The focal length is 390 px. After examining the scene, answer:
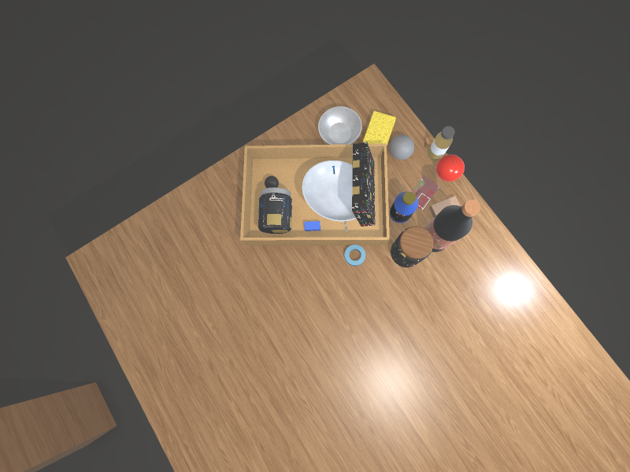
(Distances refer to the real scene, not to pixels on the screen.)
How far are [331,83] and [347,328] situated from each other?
147.8 centimetres

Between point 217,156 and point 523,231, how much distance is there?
1.548 m

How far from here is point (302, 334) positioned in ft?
3.302

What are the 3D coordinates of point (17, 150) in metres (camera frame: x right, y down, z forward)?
(-1.596, -0.459, 2.072)

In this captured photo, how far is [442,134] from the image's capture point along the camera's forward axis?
0.957m

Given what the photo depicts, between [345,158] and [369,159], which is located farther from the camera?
[345,158]

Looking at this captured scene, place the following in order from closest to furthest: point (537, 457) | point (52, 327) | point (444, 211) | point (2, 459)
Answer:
1. point (444, 211)
2. point (537, 457)
3. point (2, 459)
4. point (52, 327)

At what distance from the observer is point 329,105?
1.137m

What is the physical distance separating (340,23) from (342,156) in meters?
1.395

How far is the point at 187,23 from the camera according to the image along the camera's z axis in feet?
7.133

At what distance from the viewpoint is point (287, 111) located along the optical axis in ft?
6.649

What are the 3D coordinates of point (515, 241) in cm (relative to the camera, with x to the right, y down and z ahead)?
(53.2, 1.4, 102.4)

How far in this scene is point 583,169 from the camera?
1871 mm

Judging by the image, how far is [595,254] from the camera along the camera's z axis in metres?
1.786

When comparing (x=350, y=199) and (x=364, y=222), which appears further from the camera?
(x=350, y=199)

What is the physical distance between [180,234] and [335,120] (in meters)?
0.547

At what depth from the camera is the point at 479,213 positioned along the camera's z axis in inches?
41.14
